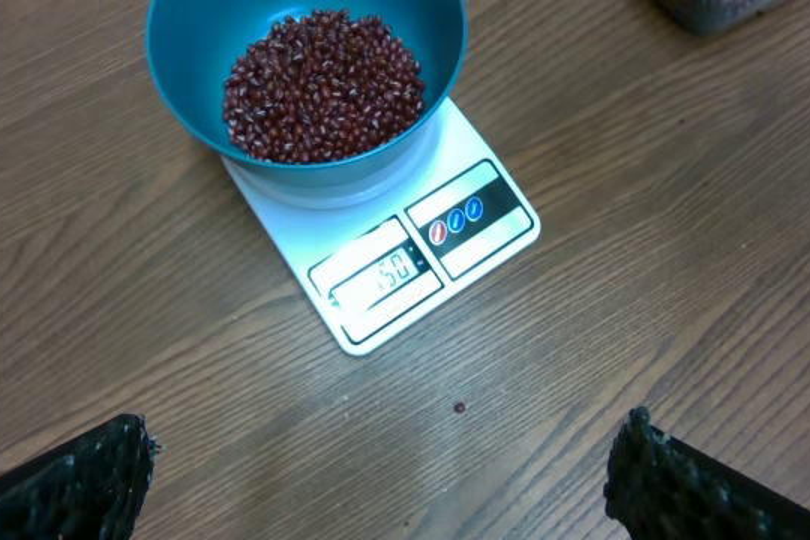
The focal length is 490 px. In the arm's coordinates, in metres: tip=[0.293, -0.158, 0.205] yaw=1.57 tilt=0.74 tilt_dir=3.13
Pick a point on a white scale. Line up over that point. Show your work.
White scale: pixel (389, 245)
Where the gripper would land: (382, 425)
Offset right in the picture ≈ 0.003 m
Offset up in the picture ≈ 0.108 m
Picture right, in the arm's axes = (cos(yaw), sin(yaw)) = (cos(1.57), sin(1.57)) = (0.001, 1.000)
Picture up, in the arm's axes = (-sin(yaw), cos(yaw)) = (-1.000, 0.001)
Move = offset right × picture right + offset up × picture up = 0.003 × (0.001, 1.000) + 0.108 × (-1.000, 0.001) = (-0.108, 0.003) m
Target = tip + move = (0.293, -0.158) + (-0.108, 0.003) = (0.185, -0.155) m
Length of the move = √((-0.108)² + 0.003²) = 0.108 m
Lined up before the move (within 0.02 m)? 0.108 ≥ 0.02, so no
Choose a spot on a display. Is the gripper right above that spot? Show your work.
Display: pixel (389, 275)
Where the gripper would land: (382, 425)
Offset right in the picture ≈ 0.003 m
Offset up in the picture ≈ 0.090 m
Picture right, in the arm's axes = (cos(yaw), sin(yaw)) = (cos(1.57), sin(1.57)) = (0.001, 1.000)
Picture up, in the arm's axes = (-sin(yaw), cos(yaw)) = (-1.000, 0.001)
Move = offset right × picture right + offset up × picture up = 0.003 × (0.001, 1.000) + 0.090 × (-1.000, 0.001) = (-0.090, 0.003) m
Target = tip + move = (0.293, -0.158) + (-0.090, 0.003) = (0.203, -0.155) m
Length of the move = √((-0.090)² + 0.003²) = 0.090 m
Lined up (within 0.02 m)? 0.090 ≥ 0.02, so no
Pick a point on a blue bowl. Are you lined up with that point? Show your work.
Blue bowl: pixel (201, 30)
Where the gripper would land: (382, 425)
Offset right in the picture ≈ -0.109 m
Offset up in the picture ≈ 0.219 m
Picture right, in the arm's axes = (cos(yaw), sin(yaw)) = (cos(1.57), sin(1.57)) = (0.001, 1.000)
Picture up, in the arm's axes = (-sin(yaw), cos(yaw)) = (-1.000, 0.001)
Move = offset right × picture right + offset up × picture up = -0.109 × (0.001, 1.000) + 0.219 × (-1.000, 0.001) = (-0.219, -0.109) m
Target = tip + move = (0.293, -0.158) + (-0.219, -0.109) = (0.074, -0.267) m
Length of the move = √((-0.219)² + (-0.109)²) = 0.245 m
Lined up (within 0.02 m)? 0.245 ≥ 0.02, so no
